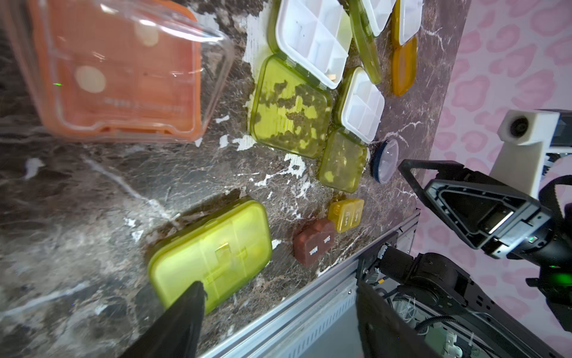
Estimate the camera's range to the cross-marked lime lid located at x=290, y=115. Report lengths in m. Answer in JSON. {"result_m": 0.199}
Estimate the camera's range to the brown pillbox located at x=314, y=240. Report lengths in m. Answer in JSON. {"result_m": 0.244}
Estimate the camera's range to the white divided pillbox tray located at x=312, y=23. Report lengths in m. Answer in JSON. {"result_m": 0.169}
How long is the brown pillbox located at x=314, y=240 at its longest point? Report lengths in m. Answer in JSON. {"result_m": 0.064}
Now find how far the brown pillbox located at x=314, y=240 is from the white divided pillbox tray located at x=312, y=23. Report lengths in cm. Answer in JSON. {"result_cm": 20.8}
